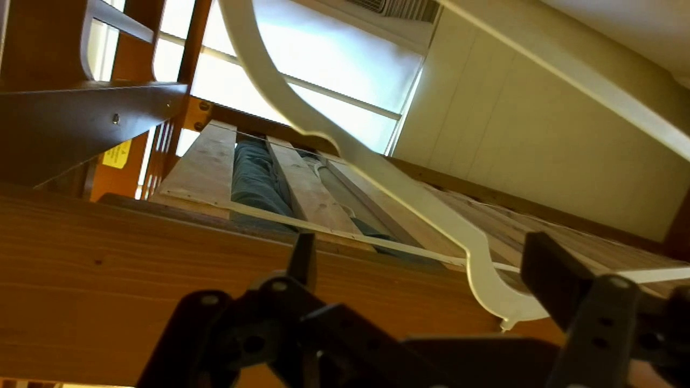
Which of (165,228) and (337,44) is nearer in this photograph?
(165,228)

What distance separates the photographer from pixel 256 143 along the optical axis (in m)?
1.09

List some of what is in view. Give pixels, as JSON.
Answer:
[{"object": "clothes hanger", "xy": [399, 186]}]

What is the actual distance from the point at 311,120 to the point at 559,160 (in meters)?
1.75

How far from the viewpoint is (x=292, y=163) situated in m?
0.86

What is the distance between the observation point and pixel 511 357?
89 millimetres

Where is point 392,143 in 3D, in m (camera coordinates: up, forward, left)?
(0.199, 1.486, -0.166)

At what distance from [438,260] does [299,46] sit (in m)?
1.04

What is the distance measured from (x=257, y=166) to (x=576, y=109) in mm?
1384

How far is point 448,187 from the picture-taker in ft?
5.03

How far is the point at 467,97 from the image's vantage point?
4.912ft

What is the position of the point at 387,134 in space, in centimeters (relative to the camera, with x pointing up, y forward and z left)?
(23.3, 148.0, -14.9)

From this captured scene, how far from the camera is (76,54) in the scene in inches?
17.31

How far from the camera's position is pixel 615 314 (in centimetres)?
9.4

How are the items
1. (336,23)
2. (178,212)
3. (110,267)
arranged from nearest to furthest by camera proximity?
(110,267), (178,212), (336,23)

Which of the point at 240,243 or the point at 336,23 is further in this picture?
the point at 336,23

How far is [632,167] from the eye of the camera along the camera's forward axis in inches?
67.91
